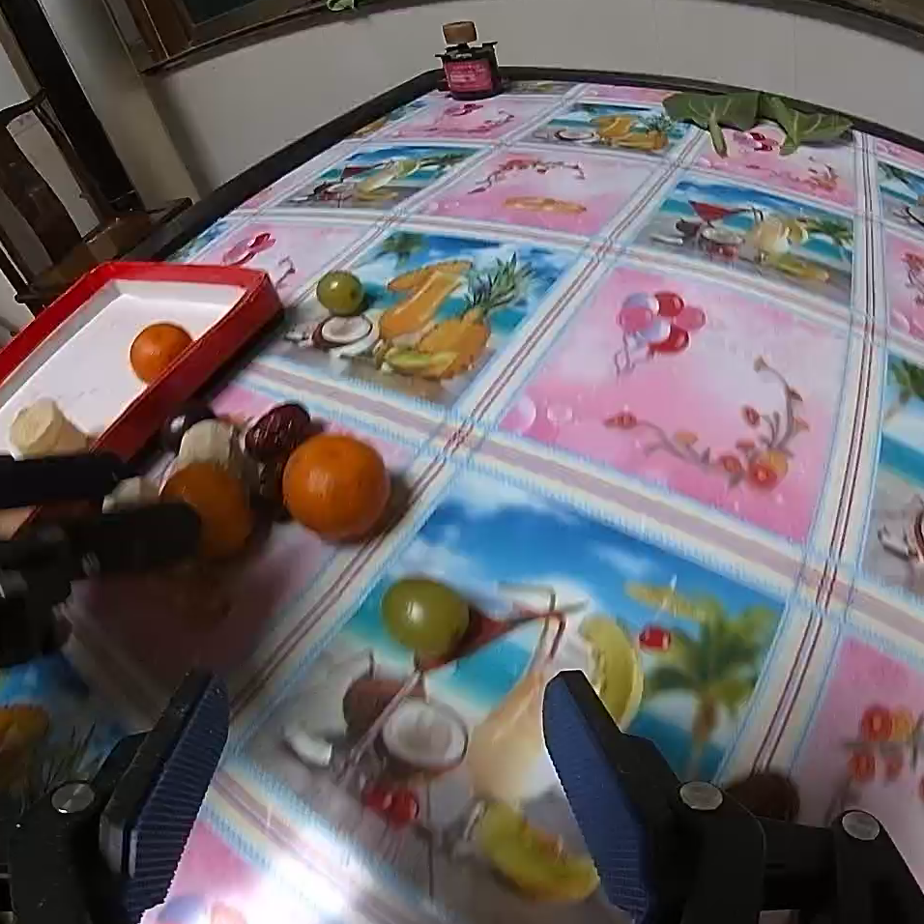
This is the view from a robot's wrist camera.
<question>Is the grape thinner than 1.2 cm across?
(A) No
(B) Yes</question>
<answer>A</answer>
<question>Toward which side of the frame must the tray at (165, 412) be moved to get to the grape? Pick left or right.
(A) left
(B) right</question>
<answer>B</answer>
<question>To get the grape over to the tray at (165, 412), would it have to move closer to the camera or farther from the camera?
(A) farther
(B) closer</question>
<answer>A</answer>
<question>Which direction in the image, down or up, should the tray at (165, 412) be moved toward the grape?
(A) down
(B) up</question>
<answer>A</answer>
